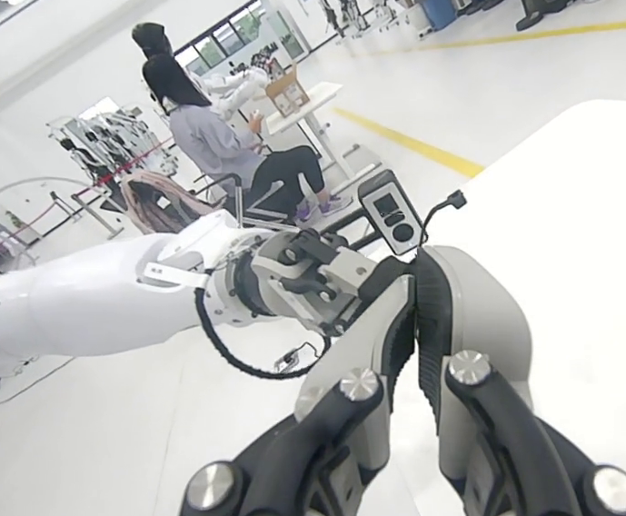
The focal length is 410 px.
> Tell which is farther away: pixel 145,486 or pixel 444,311.
[A] pixel 444,311
[B] pixel 145,486
[B] pixel 145,486
> Kindly provide the distance between pixel 444,311 and pixel 164,383.
[A] 260 centimetres
[B] 167 centimetres
[A] 260 centimetres
> Would you say pixel 621,201 is behind pixel 462,176, depth-wise, from the camera's view?
[A] Yes
[B] No
[B] No
